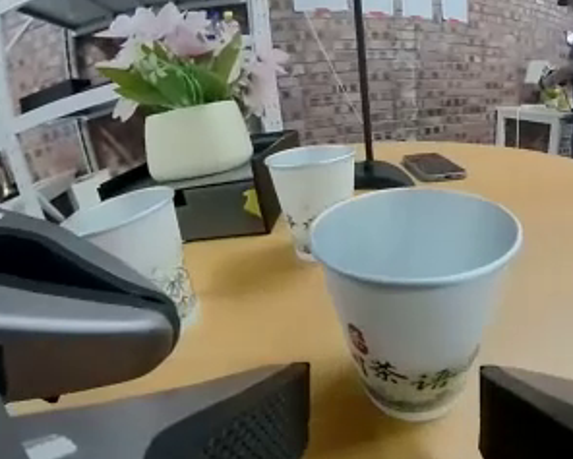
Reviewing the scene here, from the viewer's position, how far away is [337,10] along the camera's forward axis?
4.425 feet

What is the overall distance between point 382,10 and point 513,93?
1.208 metres

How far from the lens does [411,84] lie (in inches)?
60.48

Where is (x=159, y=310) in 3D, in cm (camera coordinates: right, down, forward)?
(-4.8, 2.9, 11.0)

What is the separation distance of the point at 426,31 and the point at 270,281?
1887 millimetres

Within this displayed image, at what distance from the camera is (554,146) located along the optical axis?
1.240m

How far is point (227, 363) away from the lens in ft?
0.570

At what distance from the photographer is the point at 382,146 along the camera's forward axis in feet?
2.189

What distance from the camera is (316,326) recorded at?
0.603 feet

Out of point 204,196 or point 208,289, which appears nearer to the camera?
point 208,289

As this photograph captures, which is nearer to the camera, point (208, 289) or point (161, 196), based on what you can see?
point (161, 196)

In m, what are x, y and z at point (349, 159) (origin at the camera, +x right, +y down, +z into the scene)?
(0.045, -0.052, 0.211)

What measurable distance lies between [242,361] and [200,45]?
0.312m

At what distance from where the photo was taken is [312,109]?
156.0 centimetres

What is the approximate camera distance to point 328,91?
5.012ft

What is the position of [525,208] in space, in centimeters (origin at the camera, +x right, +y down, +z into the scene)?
(26.6, -2.4, 25.3)

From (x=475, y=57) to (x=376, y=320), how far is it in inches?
85.43

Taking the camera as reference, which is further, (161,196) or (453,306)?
(161,196)

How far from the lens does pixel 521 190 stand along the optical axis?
11.70 inches

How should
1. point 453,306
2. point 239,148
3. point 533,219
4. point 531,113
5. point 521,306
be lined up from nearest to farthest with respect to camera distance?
point 453,306, point 521,306, point 533,219, point 239,148, point 531,113

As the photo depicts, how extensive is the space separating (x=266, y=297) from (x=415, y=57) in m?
1.817

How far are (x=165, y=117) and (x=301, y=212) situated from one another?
0.207m

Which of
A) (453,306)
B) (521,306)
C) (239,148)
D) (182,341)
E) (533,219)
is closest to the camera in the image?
(453,306)
